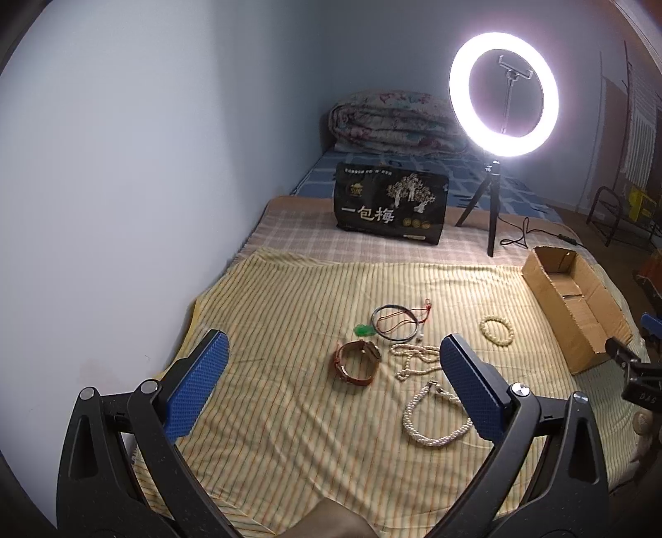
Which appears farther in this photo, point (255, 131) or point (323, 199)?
point (323, 199)

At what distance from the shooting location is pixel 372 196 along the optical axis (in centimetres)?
51.3

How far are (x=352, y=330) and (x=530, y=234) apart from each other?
0.572 metres

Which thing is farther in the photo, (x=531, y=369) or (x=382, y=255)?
(x=382, y=255)

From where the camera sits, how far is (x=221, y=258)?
466 mm

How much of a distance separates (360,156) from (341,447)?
45.25 inches

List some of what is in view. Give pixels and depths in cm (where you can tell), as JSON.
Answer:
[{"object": "black printed bag", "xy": [391, 207], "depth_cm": 50.7}, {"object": "thick pearl necklace", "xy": [435, 418]}, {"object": "yellow striped sheet", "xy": [290, 414], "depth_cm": 25.7}, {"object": "brown leather watch", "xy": [356, 364], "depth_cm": 31.0}, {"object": "green pendant", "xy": [363, 330], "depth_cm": 35.0}, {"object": "tripod", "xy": [494, 185], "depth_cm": 44.5}]

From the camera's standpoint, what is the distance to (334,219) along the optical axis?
1.987 feet

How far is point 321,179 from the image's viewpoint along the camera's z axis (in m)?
0.901

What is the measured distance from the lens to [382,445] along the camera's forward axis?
0.223m

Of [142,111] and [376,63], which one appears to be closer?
[142,111]

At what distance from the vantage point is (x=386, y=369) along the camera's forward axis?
0.986 ft

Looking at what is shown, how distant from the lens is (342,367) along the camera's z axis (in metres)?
0.293

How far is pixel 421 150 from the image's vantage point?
1122mm

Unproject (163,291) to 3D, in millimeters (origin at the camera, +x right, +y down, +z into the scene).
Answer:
(-244, 44, 312)

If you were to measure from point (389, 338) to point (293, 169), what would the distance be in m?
0.677

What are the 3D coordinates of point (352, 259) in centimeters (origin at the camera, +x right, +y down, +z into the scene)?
(4.0, -0.3, 47.9)

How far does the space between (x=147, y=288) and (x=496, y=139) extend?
0.644m
